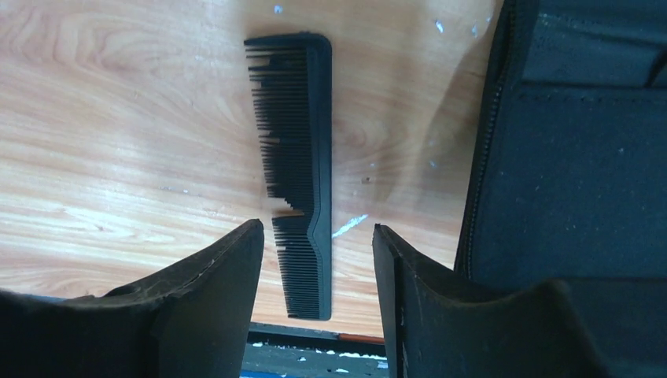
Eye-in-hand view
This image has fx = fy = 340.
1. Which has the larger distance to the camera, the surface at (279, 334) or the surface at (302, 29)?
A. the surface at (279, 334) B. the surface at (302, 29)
A.
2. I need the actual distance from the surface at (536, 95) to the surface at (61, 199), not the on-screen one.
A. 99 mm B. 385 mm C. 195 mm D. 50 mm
C.
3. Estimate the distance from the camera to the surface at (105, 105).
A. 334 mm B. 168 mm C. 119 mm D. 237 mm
C.
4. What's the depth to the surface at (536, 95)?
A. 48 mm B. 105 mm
B.
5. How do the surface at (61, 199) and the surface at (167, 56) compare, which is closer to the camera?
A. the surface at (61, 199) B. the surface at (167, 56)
B.
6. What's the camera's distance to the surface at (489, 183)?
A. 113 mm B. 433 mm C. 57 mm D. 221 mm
A.
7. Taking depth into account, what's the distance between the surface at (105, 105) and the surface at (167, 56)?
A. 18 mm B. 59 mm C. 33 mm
C.
